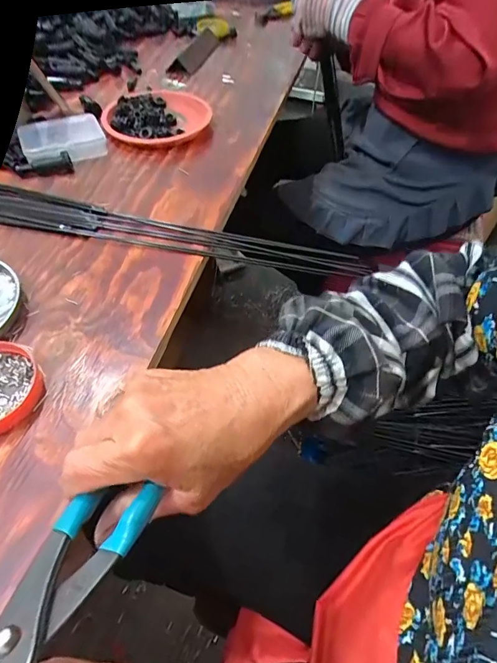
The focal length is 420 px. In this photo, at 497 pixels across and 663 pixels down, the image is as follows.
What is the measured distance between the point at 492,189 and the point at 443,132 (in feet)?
0.574

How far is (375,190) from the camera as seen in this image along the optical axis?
0.765 m

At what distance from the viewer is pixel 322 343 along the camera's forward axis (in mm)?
256

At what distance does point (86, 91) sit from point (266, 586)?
0.775 m

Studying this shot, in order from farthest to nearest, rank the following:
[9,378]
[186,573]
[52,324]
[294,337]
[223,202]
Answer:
1. [223,202]
2. [186,573]
3. [52,324]
4. [9,378]
5. [294,337]

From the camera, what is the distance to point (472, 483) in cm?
23.2

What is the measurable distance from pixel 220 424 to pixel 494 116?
64.5 centimetres

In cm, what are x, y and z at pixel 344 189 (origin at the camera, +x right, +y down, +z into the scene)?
(17.8, -26.4, 77.3)

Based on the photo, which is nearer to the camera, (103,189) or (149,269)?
(149,269)

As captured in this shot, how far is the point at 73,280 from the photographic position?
41.7 cm

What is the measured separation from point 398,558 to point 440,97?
0.559 metres

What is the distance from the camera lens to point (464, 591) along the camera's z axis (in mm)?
207

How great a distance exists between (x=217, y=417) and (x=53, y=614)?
0.107 meters

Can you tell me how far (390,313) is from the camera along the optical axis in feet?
0.939

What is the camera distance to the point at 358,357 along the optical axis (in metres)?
0.250

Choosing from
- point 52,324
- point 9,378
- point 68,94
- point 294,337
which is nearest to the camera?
point 294,337

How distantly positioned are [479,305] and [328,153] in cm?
105.0

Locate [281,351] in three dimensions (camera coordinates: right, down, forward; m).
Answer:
(0.021, 0.012, 0.264)

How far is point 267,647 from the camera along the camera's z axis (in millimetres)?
453

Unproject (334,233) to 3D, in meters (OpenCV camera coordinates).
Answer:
(0.170, -0.193, 0.824)

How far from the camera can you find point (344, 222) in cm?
80.4

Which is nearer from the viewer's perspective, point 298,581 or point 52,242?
point 298,581

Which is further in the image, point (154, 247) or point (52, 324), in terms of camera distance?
point (154, 247)
